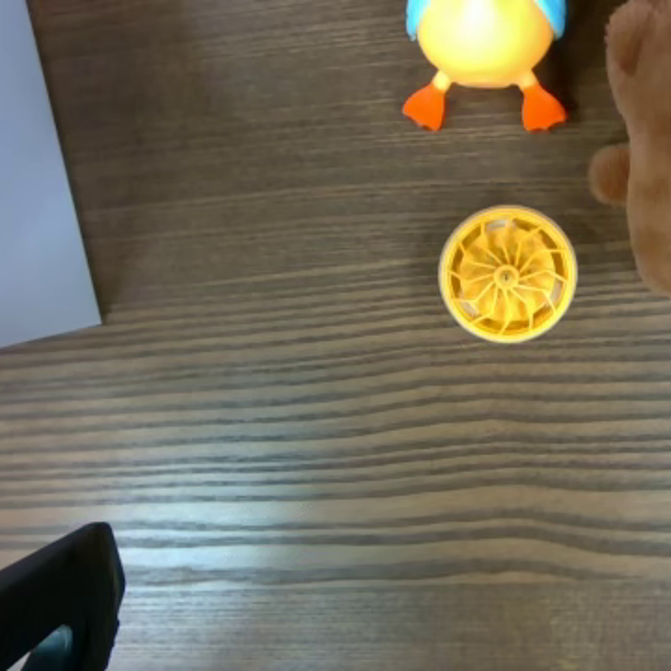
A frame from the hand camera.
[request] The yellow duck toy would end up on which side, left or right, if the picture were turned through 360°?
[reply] right
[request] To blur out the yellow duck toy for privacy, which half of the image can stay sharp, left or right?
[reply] left
